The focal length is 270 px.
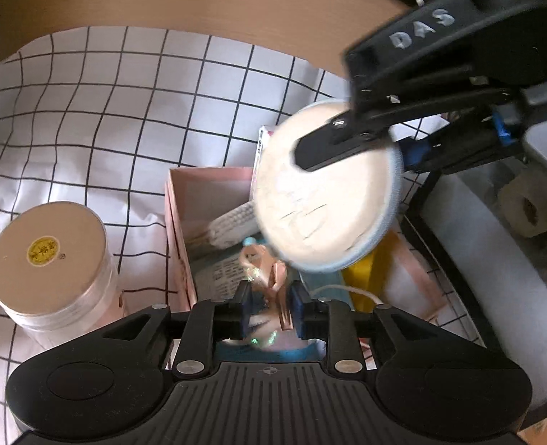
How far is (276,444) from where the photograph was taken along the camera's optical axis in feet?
0.118

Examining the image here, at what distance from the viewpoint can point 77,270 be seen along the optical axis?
93 millimetres

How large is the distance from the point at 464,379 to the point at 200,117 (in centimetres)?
29.0

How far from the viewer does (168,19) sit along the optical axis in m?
0.199

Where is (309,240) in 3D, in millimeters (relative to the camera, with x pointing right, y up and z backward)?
(21, -10, -157)

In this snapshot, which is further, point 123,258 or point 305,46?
point 305,46

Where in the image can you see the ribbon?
(268, 274)

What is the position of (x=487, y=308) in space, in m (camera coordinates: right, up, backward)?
(0.248, -0.099, -0.222)

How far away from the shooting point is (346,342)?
0.071 m

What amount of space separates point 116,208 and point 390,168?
0.246 meters

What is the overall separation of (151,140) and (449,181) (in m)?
0.369

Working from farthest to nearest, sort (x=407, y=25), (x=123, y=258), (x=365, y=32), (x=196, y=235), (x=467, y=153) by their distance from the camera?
(x=365, y=32), (x=123, y=258), (x=196, y=235), (x=467, y=153), (x=407, y=25)

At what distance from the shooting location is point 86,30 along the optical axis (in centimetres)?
17.3

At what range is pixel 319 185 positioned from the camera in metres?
0.152

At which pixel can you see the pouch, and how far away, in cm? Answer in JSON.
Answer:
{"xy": [326, 188], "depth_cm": 14.9}

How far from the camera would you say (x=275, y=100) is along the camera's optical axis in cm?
27.5

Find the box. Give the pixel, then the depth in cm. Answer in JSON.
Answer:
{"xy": [177, 217], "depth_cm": 18.2}

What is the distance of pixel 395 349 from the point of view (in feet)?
0.207

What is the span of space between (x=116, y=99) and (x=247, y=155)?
0.159 metres

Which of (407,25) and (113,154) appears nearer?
(407,25)
